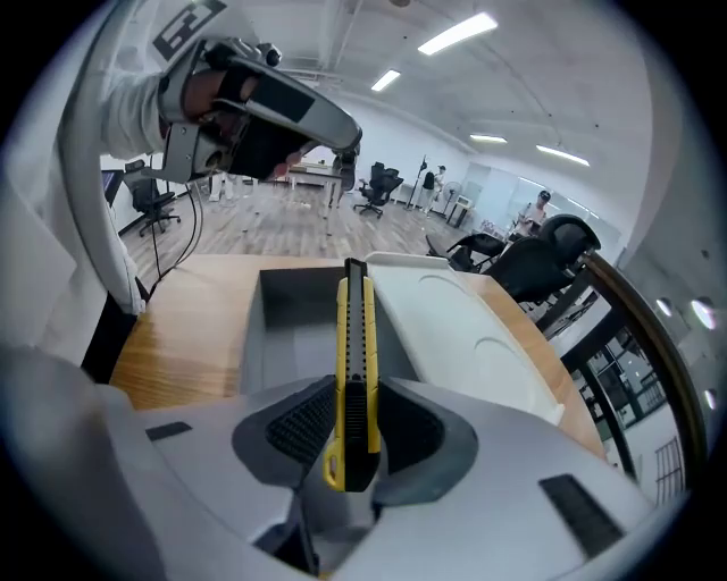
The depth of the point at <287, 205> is 275 centimeters.
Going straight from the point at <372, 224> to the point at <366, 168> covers 260 centimeters.
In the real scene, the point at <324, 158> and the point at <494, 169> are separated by 453 centimeters, point to point.
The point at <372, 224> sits 291 centimeters from the camera.
